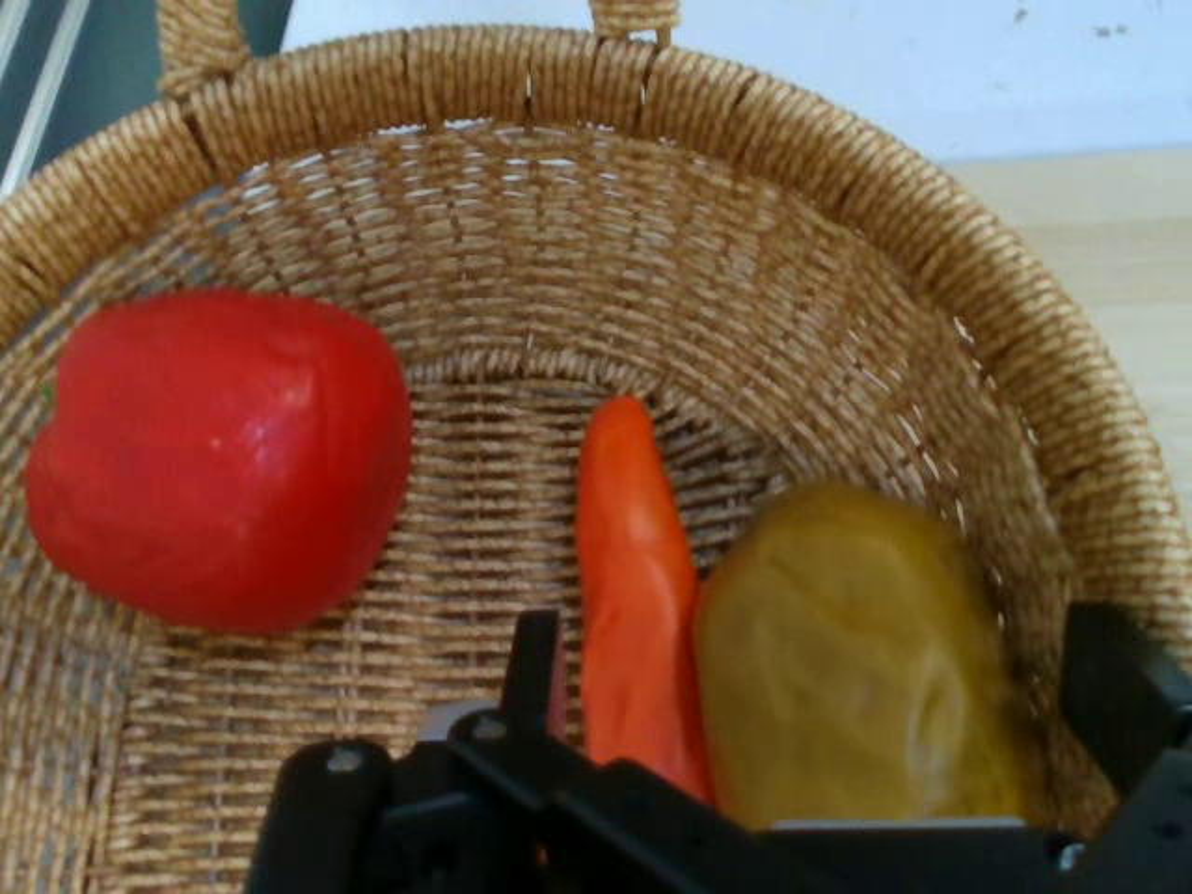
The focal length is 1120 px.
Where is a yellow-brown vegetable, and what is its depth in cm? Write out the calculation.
Position in the image: (829, 587)
Edge pixels: (699, 659), (999, 647)
Apparent size = sqrt((999 - 699)**2 + (659 - 647)**2) = 300 px
Physical size ~ 5.4 cm
Depth = focal length * physical size / apparent size = 1120 * 5.4 / 300 = 20.2 cm
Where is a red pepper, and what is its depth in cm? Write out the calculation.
Position in the image: (216, 474)
Edge pixels: (57, 402), (396, 509)
Apparent size = sqrt((396 - 57)**2 + (509 - 402)**2) = 355 px
Physical size ~ 7.2 cm
Depth = focal length * physical size / apparent size = 1120 * 7.2 / 355 = 22.7 cm
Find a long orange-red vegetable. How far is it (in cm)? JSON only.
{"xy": [639, 578], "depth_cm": 24.2}
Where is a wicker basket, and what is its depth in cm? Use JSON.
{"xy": [572, 218], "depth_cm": 27.5}
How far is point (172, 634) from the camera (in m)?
0.277
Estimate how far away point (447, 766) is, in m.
0.128
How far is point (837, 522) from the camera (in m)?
0.208
